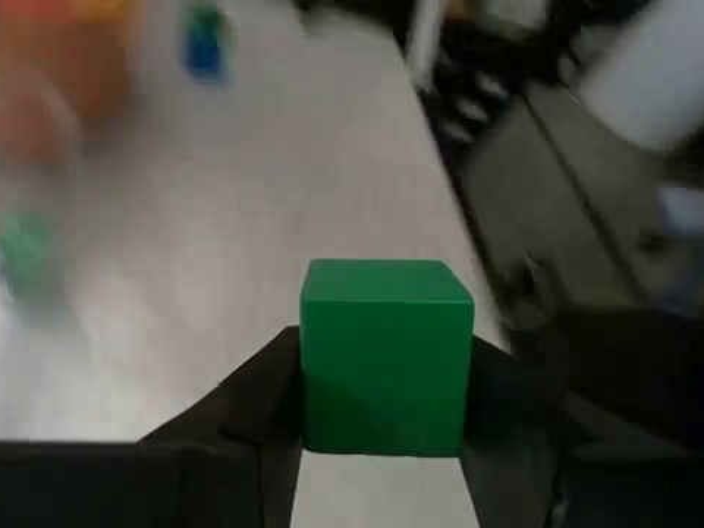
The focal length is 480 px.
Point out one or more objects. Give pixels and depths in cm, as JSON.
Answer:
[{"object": "small green block", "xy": [383, 352], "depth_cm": 8.2}]

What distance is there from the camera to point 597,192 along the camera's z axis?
5.936 ft

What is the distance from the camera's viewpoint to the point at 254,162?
1.243 feet

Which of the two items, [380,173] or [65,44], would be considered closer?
[65,44]

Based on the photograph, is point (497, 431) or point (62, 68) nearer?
point (497, 431)

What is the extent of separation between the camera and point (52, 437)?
214 millimetres

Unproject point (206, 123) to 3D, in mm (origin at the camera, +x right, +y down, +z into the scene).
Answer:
(-120, -114, 380)

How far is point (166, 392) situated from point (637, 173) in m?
2.210

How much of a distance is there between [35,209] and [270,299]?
0.509ft

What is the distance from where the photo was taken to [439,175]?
0.477 meters

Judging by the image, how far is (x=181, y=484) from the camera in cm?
3.6

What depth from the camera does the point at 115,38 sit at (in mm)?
309

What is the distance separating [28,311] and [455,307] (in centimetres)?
24.9

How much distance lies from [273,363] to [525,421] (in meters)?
0.041

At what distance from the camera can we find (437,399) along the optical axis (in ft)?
0.281

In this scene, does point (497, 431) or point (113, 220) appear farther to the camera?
point (113, 220)

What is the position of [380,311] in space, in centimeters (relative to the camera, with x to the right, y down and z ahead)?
(0.5, 0.8, 8.0)

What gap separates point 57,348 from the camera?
0.237 m
